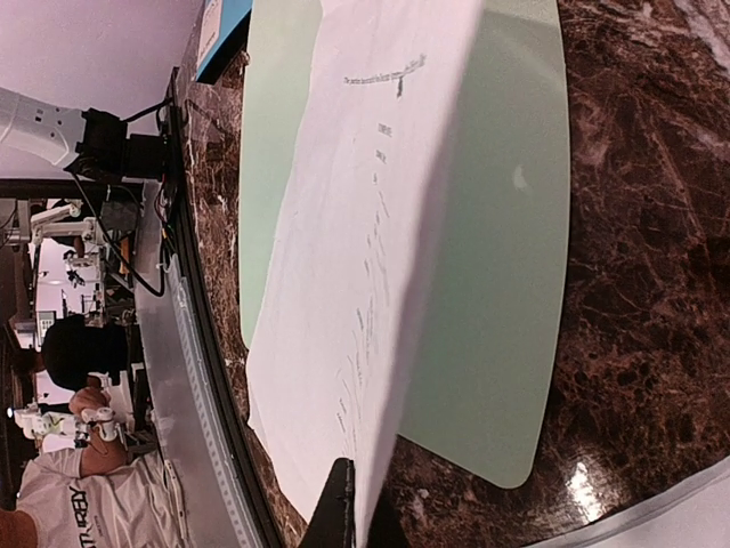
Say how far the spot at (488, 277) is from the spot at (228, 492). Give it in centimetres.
34.9 centimetres

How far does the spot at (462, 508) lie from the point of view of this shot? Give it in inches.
5.0 inches

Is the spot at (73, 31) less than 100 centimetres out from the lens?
Yes

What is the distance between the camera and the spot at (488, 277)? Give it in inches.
4.7 inches

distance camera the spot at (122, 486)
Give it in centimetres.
81.8 centimetres

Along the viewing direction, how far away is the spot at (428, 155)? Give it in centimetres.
12.7 centimetres

